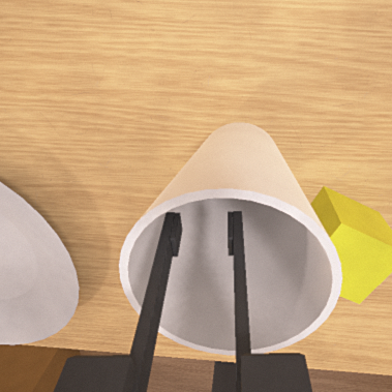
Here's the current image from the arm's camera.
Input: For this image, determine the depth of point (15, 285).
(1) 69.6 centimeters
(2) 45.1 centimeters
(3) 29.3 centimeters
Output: (3) 29.3 centimeters
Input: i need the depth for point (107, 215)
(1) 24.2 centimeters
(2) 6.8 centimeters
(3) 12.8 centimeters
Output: (1) 24.2 centimeters
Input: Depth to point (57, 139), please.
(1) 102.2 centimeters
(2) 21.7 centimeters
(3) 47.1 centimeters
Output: (2) 21.7 centimeters
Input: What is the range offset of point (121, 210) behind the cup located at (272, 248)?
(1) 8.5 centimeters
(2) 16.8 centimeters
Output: (1) 8.5 centimeters
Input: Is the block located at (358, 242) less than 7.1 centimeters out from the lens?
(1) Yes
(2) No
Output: (2) No
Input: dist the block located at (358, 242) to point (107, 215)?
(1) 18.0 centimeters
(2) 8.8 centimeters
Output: (1) 18.0 centimeters
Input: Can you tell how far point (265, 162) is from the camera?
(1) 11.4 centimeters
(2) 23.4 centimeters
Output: (1) 11.4 centimeters
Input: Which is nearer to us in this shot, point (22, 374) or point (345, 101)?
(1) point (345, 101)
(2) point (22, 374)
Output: (1) point (345, 101)
